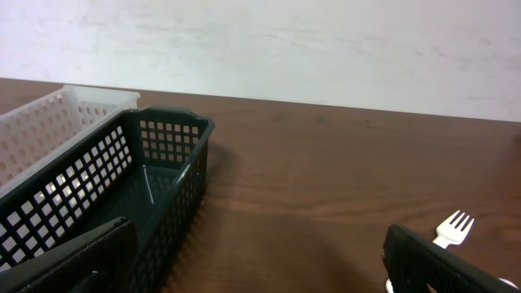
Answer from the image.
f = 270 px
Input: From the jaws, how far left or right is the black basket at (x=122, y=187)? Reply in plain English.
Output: Approximately 0.181 metres to the left.
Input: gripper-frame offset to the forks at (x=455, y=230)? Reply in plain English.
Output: Shift 0.233 metres to the right, 0.150 metres down and 0.171 metres forward.
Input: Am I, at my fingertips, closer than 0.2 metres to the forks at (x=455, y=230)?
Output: No.
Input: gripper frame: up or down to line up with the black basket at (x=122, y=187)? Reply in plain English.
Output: Move the gripper down.
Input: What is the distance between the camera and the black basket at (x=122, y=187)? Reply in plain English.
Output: Maybe 0.347 metres.
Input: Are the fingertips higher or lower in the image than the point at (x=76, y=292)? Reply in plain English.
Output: The fingertips are higher in the image.
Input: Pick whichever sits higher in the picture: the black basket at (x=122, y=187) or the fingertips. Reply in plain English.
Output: The black basket at (x=122, y=187) is higher in the picture.
